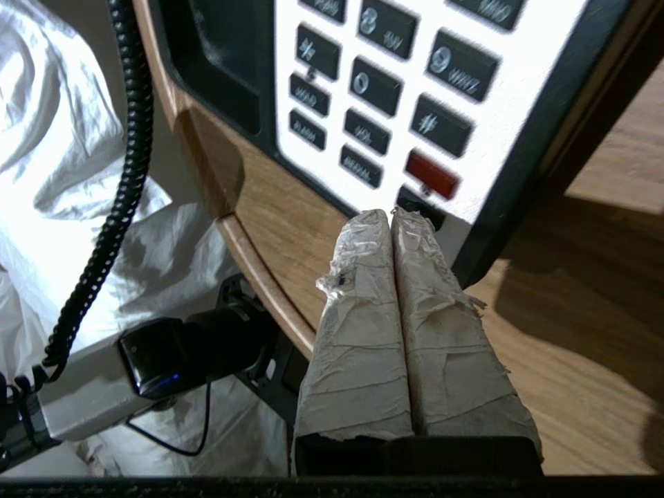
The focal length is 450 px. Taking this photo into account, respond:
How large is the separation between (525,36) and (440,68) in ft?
0.06

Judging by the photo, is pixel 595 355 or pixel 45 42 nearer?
pixel 595 355

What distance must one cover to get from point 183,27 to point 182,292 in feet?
1.96

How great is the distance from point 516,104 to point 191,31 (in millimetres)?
138

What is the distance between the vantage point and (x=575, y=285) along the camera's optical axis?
0.13m

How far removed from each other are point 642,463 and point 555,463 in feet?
0.11

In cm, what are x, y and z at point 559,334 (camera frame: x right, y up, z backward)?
(7.6, -2.9, -14.5)

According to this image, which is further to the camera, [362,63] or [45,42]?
[45,42]

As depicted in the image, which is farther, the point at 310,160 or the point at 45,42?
the point at 45,42

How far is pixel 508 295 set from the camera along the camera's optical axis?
0.15 meters

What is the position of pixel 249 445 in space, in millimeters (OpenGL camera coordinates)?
(-186, -443, -1008)

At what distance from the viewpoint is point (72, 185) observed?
521 mm

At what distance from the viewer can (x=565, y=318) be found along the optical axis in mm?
141

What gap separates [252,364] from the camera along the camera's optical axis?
56.1cm

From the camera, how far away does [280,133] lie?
14.5cm

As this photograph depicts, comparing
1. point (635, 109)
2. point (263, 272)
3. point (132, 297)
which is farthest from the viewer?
point (132, 297)

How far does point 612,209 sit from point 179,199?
0.57 m

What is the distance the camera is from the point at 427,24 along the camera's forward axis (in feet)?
0.28

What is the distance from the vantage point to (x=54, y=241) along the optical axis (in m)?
0.57

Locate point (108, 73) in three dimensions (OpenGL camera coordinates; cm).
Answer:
(-23.2, 18.3, -47.0)

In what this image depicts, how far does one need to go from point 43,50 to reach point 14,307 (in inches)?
31.93

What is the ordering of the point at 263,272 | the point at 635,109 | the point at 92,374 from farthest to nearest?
the point at 92,374, the point at 263,272, the point at 635,109

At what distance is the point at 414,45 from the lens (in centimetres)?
9.2
